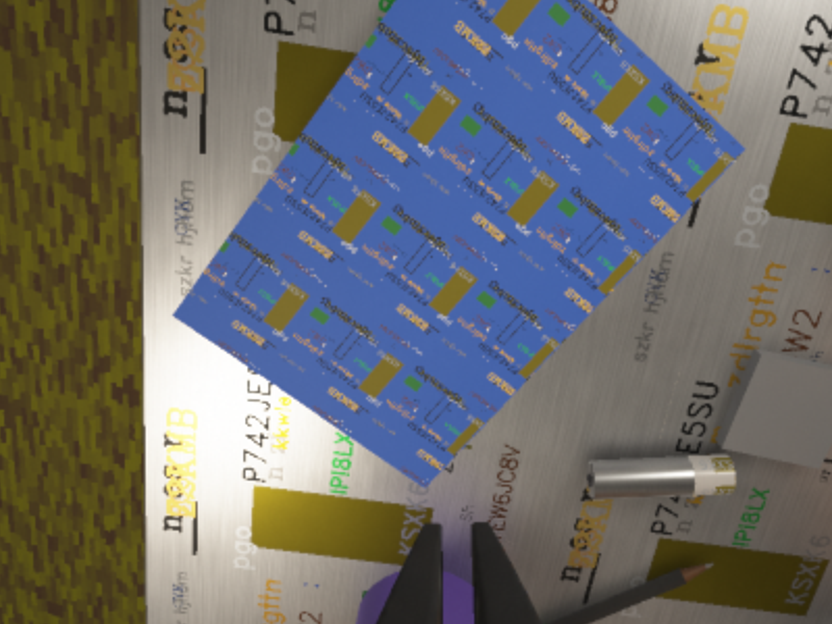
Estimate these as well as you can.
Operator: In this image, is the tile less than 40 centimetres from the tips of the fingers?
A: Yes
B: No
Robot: A
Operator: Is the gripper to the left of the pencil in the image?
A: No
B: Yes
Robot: B
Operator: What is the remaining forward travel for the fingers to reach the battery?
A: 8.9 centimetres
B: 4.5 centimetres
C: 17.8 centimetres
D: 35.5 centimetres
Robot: C
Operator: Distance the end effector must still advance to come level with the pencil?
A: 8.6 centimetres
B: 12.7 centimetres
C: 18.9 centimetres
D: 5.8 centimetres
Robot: C
